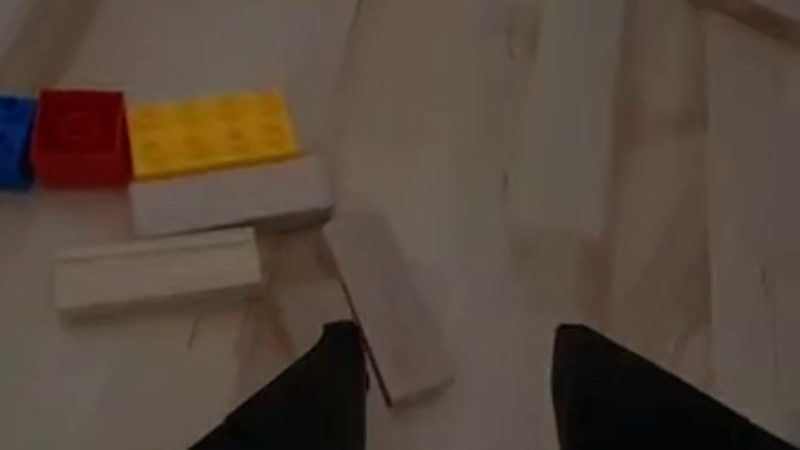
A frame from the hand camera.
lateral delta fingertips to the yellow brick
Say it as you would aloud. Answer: nine centimetres to the left
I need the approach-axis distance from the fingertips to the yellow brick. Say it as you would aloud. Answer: twenty centimetres
